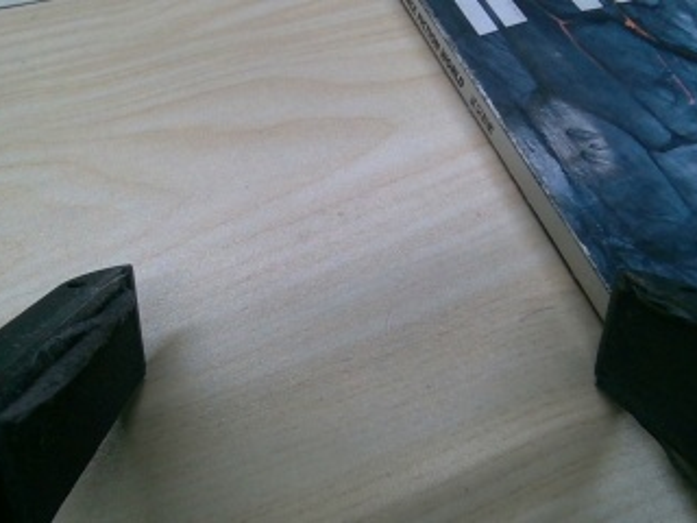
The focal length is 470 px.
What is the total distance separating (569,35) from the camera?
0.14 meters

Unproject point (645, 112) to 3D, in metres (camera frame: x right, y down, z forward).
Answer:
(0.076, -0.038, 0.124)

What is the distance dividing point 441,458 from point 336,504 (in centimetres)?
2.1

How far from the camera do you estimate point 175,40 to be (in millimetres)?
140

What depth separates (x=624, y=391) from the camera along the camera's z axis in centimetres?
8.2

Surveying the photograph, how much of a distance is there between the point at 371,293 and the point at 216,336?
0.114ft

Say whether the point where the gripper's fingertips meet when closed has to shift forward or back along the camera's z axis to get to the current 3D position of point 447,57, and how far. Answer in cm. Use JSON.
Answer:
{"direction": "forward", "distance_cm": 2.1}

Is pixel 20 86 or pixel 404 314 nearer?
pixel 404 314

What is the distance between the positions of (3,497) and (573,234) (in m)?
0.11

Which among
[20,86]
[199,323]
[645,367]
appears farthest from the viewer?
[20,86]

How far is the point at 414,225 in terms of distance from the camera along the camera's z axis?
11.3cm

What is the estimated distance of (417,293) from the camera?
4.16 inches

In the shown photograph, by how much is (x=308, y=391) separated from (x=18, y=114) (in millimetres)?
111

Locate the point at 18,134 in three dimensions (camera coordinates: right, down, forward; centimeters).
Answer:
(-8.9, -3.4, 12.2)

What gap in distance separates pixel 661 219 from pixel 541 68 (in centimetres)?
5.1

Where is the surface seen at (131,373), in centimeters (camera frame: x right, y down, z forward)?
(-3.8, 2.0, 8.1)

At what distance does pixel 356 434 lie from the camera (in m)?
0.09

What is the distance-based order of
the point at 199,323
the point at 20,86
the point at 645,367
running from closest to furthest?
the point at 645,367, the point at 199,323, the point at 20,86

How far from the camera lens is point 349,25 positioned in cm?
14.5

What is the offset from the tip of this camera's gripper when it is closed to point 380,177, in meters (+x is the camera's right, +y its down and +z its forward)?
(0.004, -0.029, 0.005)

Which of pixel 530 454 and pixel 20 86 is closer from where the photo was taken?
pixel 530 454

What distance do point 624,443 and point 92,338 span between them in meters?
0.10

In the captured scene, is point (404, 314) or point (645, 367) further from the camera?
point (404, 314)

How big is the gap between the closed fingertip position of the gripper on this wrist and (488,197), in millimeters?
38

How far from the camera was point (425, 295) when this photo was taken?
0.346ft

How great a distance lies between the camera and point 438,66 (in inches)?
5.44

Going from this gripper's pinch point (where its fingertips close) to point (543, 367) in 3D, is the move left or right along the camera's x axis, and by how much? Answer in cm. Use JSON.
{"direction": "right", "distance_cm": 3.6}
